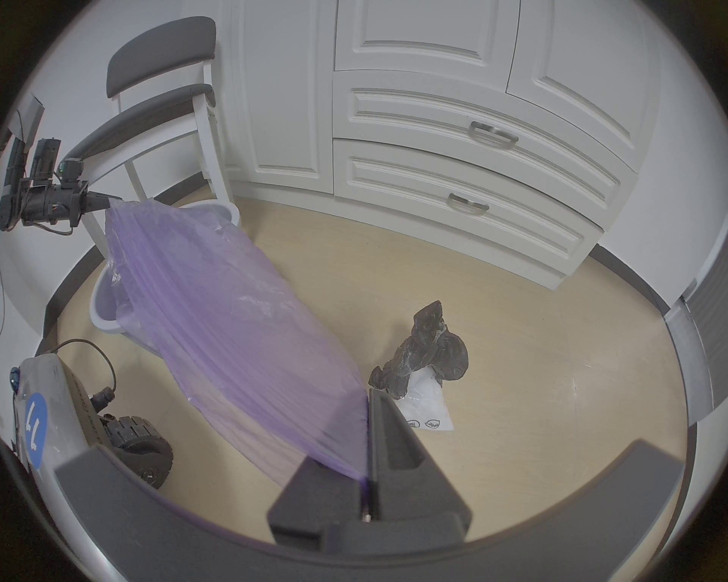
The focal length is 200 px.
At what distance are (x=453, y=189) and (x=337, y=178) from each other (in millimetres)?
339

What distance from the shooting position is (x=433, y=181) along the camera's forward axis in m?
0.452

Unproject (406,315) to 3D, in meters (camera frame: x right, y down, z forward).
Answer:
(0.093, 0.052, 0.416)

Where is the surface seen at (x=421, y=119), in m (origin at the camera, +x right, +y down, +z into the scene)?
(0.133, -0.392, 0.350)

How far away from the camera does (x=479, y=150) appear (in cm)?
34.5

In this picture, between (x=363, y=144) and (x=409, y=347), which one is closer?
(x=409, y=347)

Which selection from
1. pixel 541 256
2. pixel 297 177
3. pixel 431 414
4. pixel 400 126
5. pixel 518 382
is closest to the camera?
pixel 431 414

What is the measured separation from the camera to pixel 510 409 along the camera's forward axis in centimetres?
28.4

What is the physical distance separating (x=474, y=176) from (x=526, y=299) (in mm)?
367

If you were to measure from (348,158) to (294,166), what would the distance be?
0.212 meters

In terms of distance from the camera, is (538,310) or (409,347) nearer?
(409,347)

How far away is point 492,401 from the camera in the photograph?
29.6cm

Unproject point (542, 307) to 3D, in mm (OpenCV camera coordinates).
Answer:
(522, 47, 450)

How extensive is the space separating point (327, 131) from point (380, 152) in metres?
0.168

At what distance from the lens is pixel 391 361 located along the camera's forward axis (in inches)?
10.71

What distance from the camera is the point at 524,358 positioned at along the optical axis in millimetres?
351

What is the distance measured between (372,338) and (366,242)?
308 mm

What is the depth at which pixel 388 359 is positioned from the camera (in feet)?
1.155

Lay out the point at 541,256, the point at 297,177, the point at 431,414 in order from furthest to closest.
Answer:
the point at 297,177 > the point at 541,256 > the point at 431,414

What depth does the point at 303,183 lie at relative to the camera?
606mm

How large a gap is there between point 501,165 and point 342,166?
1.377 feet

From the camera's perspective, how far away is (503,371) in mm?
333
